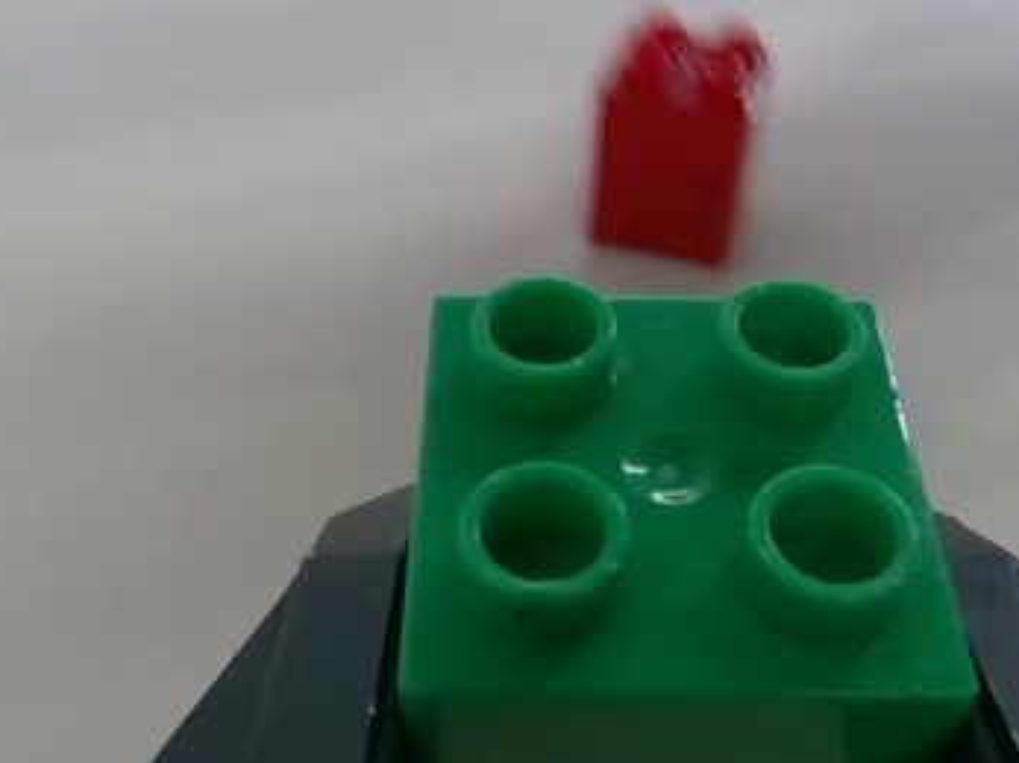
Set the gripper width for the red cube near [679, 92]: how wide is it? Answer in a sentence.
Measured across, the red cube near [679, 92] comes to 31 millimetres.
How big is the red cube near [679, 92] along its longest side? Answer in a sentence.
In real life, the red cube near [679, 92] is about 45 millimetres long.
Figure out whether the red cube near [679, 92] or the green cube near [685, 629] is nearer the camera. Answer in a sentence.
Between the green cube near [685, 629] and the red cube near [679, 92], the one more in the foreground is the green cube.
